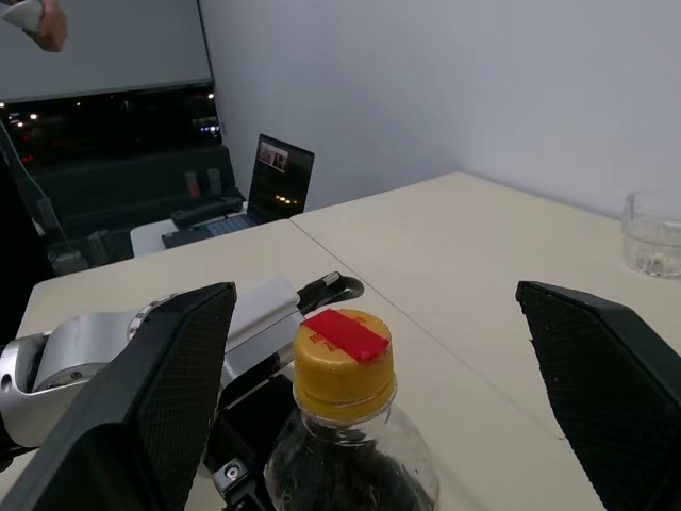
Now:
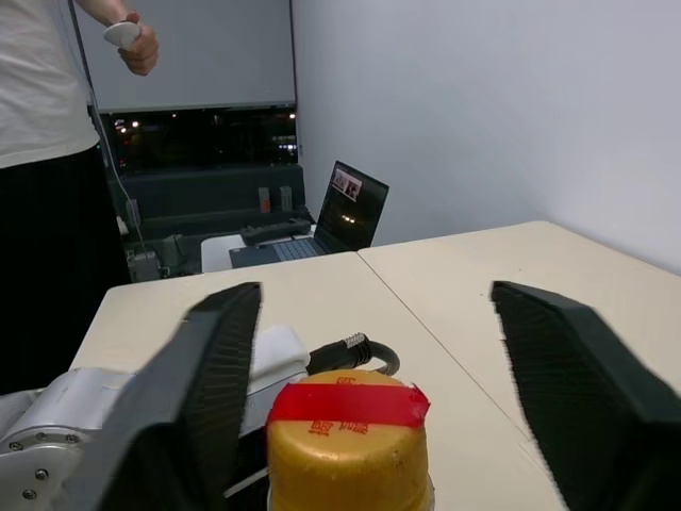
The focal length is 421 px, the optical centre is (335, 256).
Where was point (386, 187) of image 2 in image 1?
[312, 155]
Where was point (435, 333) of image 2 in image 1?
[370, 281]
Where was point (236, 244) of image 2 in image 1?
[168, 229]
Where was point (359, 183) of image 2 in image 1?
[285, 154]
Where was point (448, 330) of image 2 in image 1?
[381, 277]
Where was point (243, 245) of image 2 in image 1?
[175, 229]
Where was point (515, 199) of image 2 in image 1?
[434, 154]
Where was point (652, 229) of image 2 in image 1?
[551, 167]
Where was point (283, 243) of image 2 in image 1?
[216, 222]
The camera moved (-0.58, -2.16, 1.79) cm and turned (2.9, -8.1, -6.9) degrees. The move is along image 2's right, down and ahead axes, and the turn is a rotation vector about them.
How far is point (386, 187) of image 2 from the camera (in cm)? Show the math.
Same point in image 1: (312, 155)
Lens distortion: small
Without the rotation = (312, 155) rotated by (-2.9, 8.1, 6.9) degrees = (382, 178)
Shift in y = 178 − 187 = -9 px, too small to triangulate
Depth by eye ≈ 79.6 cm
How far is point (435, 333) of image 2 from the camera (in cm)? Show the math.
Same point in image 1: (370, 281)
Lens distortion: small
Without the rotation = (370, 281) rotated by (-2.9, 8.1, 6.9) degrees = (427, 311)
Shift in y = 311 − 333 = -22 px
Pixels from centre = 311 − 256 = 55 px
Depth = (focal length × move down − pixels from centre × move ahead) ÷ shift = (421 × (-2.16) − 55 × 1.79) ÷ (-22) = (-909.36 − 98.45) ÷ (-22) = -1007.81 ÷ (-22) = 45.8 cm
